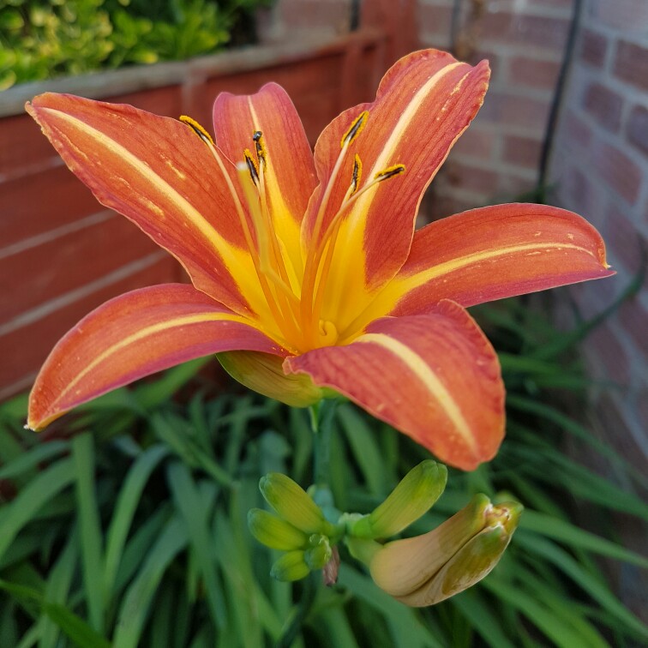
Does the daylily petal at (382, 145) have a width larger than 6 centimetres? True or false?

False.

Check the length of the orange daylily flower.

Approximately 11.2 centimetres.

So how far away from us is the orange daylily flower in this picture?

Approximately 19.7 centimetres.

